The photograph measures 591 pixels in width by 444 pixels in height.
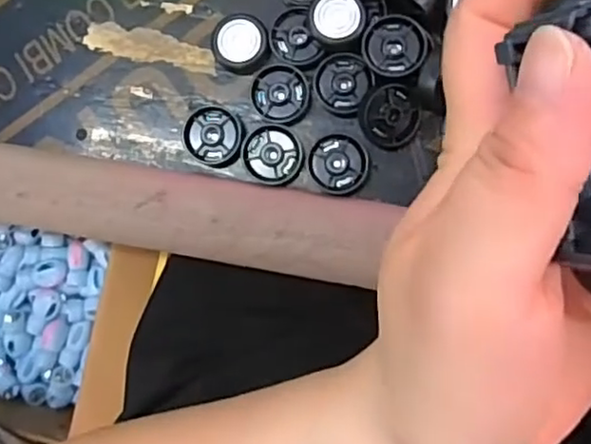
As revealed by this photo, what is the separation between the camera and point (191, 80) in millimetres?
268

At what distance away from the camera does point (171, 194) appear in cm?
25.9

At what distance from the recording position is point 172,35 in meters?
0.270

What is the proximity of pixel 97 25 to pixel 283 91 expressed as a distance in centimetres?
9.0

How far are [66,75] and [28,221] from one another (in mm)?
65

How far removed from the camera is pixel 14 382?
2.977 ft

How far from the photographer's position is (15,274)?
0.886 metres

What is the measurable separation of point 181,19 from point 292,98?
0.062 metres

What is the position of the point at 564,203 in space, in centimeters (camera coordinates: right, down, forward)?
(5.2, -0.4, 12.7)

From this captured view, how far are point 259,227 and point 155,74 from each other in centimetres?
8.2

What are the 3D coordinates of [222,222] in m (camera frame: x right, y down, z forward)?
(-0.029, -0.001, 0.256)

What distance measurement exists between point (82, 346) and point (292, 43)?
744mm

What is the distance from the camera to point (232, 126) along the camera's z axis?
26.1cm

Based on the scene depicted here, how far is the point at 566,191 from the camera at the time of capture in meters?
0.125

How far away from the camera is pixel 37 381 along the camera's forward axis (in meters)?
0.902

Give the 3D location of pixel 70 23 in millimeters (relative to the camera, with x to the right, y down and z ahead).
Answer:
(-100, -89, 271)

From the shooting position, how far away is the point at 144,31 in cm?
26.9
